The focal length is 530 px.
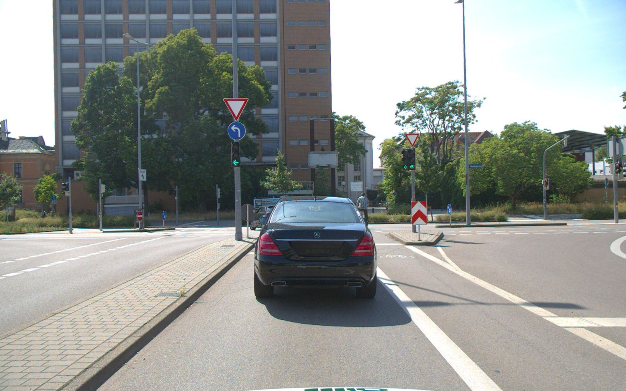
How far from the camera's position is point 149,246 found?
17947mm

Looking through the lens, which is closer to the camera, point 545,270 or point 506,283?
point 506,283

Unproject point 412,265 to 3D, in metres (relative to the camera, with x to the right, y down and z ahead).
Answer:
(2.15, 1.58, 11.94)

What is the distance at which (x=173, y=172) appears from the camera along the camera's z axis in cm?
5382

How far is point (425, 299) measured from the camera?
314 inches

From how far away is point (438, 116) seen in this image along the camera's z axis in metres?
69.8

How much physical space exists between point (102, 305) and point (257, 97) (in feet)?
176

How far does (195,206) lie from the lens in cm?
6667

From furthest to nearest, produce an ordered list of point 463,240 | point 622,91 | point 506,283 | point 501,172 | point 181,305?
point 622,91 → point 501,172 → point 463,240 → point 506,283 → point 181,305

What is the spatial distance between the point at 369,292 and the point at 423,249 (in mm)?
8023

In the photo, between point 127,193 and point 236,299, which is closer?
point 236,299

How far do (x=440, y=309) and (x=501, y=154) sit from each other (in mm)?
41620

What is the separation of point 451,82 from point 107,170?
46.1 metres

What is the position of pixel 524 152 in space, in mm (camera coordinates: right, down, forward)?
(18135, -3329, 46297)

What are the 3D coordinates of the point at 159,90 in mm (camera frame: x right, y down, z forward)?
(-16160, -9953, 53715)

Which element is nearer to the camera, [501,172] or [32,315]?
[32,315]

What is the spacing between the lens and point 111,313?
641cm

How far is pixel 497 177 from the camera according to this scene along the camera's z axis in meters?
47.9

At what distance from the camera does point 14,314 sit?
23.1 feet

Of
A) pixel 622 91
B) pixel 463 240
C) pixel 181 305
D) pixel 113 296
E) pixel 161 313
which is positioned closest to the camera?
pixel 161 313

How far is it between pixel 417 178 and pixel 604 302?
35.8 metres

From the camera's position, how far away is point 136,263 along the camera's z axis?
497 inches

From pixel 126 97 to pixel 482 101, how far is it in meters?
46.3
